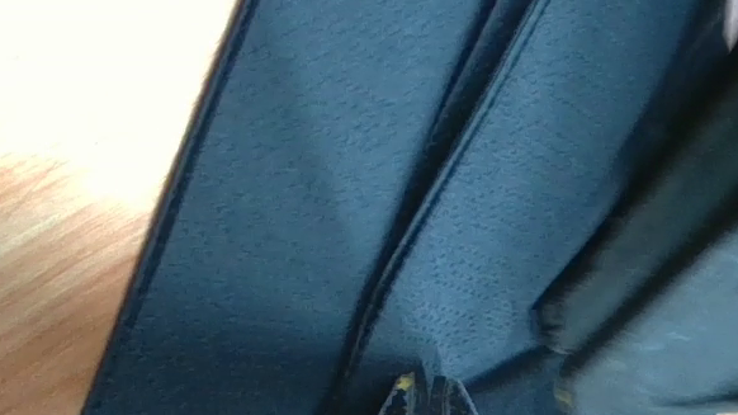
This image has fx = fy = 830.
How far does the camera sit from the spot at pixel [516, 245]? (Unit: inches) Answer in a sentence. The distance between the lens and the spot at pixel [516, 245] is 6.1in.
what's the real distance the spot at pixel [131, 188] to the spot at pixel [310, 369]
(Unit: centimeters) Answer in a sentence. distance from the spot at pixel [131, 188] to the spot at pixel [310, 369] is roughly 4.7cm
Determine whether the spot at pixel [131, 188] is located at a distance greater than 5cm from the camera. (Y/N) Y
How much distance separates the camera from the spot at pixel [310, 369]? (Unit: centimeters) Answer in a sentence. The spot at pixel [310, 369] appears at a camera distance of 13.3cm.
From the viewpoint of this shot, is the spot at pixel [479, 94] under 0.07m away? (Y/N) N
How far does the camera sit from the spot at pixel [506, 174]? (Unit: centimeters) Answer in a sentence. The distance between the lens and the spot at pixel [506, 174] is 14.6cm.
